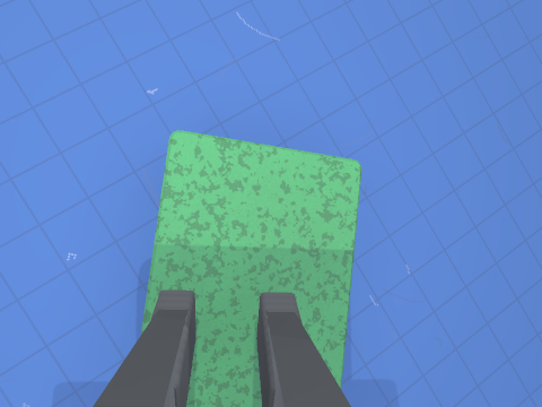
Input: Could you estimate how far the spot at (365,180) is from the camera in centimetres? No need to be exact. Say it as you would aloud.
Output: Fourteen centimetres.
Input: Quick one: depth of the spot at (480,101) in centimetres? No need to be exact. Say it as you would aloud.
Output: Sixteen centimetres.
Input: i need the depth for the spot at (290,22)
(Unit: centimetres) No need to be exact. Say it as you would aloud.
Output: Fourteen centimetres.
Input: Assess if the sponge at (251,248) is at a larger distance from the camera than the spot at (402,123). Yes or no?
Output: No.
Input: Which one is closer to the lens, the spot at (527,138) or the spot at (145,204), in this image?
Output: The spot at (145,204).
